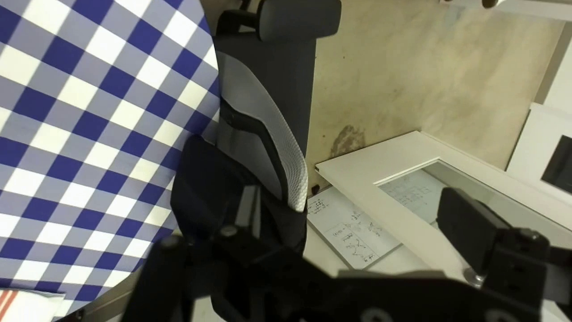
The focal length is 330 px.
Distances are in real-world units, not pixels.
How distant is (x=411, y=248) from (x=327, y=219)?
0.44 meters

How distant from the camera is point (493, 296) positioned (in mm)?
80

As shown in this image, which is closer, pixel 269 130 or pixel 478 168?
pixel 269 130

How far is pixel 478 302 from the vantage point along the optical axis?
0.257 feet

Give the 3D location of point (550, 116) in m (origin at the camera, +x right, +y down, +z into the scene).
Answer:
(2.255, -0.385, 2.807)

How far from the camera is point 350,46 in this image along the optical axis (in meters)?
1.43

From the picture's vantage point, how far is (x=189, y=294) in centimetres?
10.4

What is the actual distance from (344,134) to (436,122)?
79.3 centimetres

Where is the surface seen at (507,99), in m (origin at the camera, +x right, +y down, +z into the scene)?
(1.684, -0.478, 2.497)

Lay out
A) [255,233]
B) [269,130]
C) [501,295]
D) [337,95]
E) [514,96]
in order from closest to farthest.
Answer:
[501,295], [255,233], [269,130], [337,95], [514,96]

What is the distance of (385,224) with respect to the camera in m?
1.43

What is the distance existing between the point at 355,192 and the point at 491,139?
1759 millimetres

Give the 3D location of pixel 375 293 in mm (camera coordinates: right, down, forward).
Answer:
(24, 35, 88)

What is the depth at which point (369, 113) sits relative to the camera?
5.670 feet

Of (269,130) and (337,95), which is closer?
(269,130)

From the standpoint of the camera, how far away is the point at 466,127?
92.91 inches

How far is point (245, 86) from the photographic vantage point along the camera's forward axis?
1.433 ft

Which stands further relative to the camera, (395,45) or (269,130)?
(395,45)

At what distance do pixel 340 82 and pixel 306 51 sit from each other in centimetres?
70.5

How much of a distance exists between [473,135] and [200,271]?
2.77 metres

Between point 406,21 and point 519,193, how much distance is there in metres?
1.01

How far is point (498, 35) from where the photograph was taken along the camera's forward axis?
202.0cm

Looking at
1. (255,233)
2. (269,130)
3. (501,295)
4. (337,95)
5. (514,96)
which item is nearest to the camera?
(501,295)
